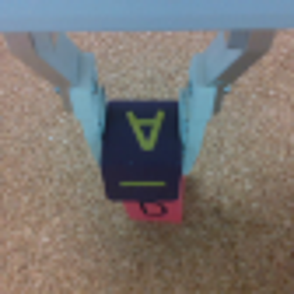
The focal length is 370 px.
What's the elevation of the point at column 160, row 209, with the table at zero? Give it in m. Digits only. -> 0.019
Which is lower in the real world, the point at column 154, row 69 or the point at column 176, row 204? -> point at column 154, row 69
